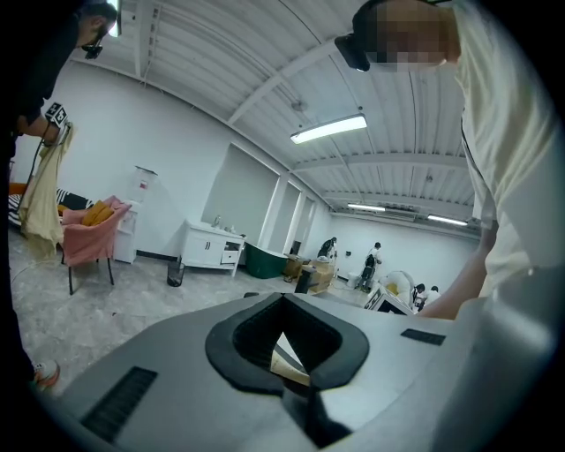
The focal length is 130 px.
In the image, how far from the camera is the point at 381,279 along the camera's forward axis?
6.732ft

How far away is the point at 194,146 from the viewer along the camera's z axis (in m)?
1.999

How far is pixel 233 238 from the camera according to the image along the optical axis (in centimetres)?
234.7

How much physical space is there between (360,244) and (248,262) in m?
4.222

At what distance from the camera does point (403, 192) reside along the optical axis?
2770mm

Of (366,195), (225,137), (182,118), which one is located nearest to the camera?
(182,118)

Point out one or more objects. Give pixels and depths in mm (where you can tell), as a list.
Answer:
- fluorescent strip light (328, 129): 1578 mm
- white low cabinet (212, 247): 2092 mm
- white ribbed ceiling (221, 53)

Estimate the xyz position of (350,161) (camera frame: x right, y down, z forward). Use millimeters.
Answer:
(1393, -1335, 2404)

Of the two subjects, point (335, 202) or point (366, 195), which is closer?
point (366, 195)

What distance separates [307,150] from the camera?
2.764 meters

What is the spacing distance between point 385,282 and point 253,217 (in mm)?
3158

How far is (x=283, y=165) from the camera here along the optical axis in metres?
3.316

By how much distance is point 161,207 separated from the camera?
1.821 m

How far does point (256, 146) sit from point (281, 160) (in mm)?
703

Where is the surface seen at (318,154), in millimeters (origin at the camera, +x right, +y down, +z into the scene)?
(804, -1650, 2779)

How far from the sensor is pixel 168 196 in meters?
1.867

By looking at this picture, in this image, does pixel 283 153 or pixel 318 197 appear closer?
pixel 283 153

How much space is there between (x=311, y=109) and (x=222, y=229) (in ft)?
8.645
